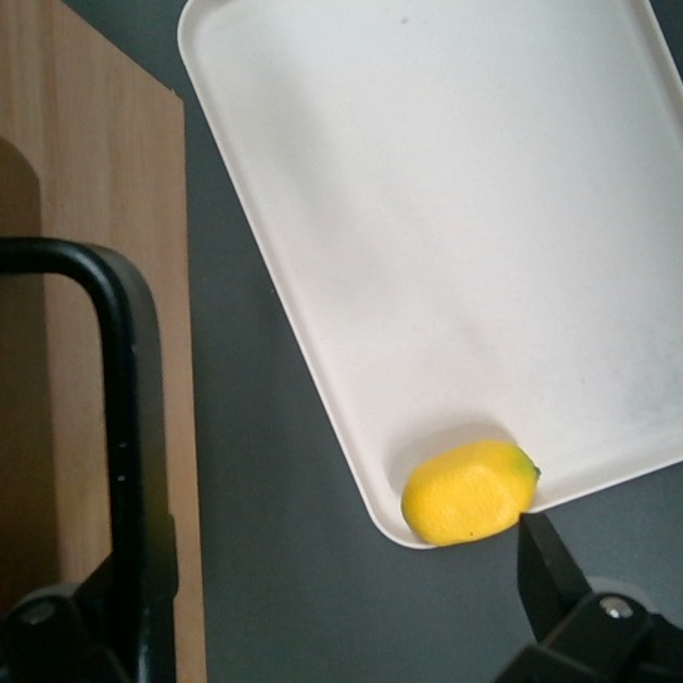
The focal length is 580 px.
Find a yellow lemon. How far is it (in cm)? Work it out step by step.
Position in the image: (472, 490)
Endpoints: (407, 520), (533, 466)
Size in the image = √((533 − 407)² + (520 − 466)²) = 137 px
Real size ≈ 8.0 cm
Distance = focal length × real size / size in the image = 580 × 8.0 / 137 = 33.9 cm
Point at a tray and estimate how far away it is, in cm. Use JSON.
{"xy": [469, 161], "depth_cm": 35.3}
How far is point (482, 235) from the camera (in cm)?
35.6
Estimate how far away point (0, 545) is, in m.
0.122
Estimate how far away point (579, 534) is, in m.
0.363
